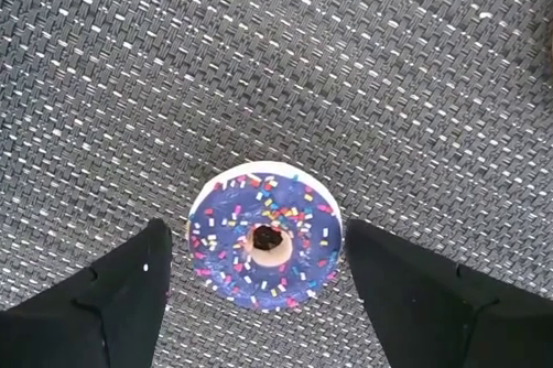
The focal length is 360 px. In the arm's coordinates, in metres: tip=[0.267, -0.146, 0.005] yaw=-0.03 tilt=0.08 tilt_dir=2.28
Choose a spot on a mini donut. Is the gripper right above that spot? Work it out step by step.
Mini donut: pixel (266, 237)
Spot straight below the gripper: (262, 234)
Gap right in the picture ~ 0.002 m
Gap up in the picture ~ -0.004 m
Picture right, in the arm's axes = (cos(yaw), sin(yaw)) = (cos(-0.03), sin(-0.03)) = (1.000, -0.030)
Picture up, in the arm's axes = (-sin(yaw), cos(yaw)) = (0.030, 1.000)
Move = gap right * picture right + gap up * picture up = 0.002 * (1.000, -0.030) + (-0.004) * (0.030, 1.000) = (0.002, -0.004) m
Goal = tip + move = (0.267, -0.146) + (0.002, -0.004) = (0.269, -0.150) m
Distance to move = sqrt(0.002**2 + (-0.004)**2) = 0.004 m
Lined up (within 0.02 m)? 0.004 < 0.02, so yes
